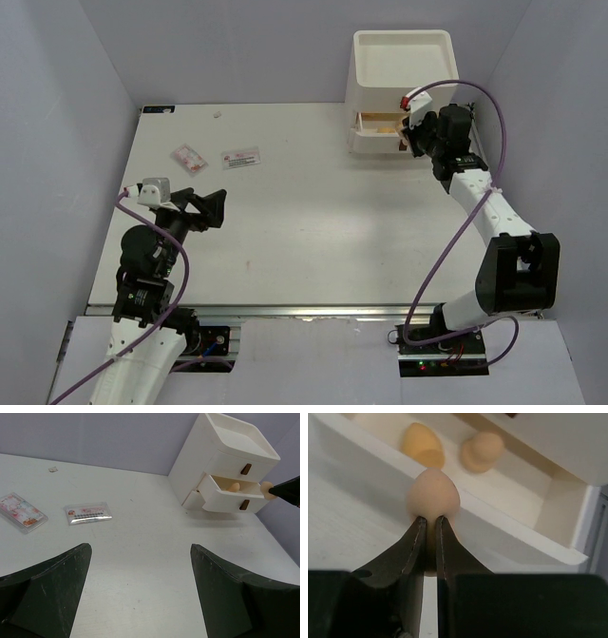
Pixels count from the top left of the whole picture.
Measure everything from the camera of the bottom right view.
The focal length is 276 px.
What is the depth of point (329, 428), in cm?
20.5
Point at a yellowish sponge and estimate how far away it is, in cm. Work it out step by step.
Location: (421, 444)
Edges: (404, 433), (444, 459)
Size in the image = sqrt((444 - 404)**2 + (459 - 433)**2) = 48 px
Real size ~ 4.7 cm
Depth = focal length * real size / size in the image = 276 * 4.7 / 48 = 27.0 cm
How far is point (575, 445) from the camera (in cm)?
22.5
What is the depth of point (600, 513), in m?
0.48
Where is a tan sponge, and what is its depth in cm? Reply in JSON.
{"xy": [482, 450], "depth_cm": 26.3}
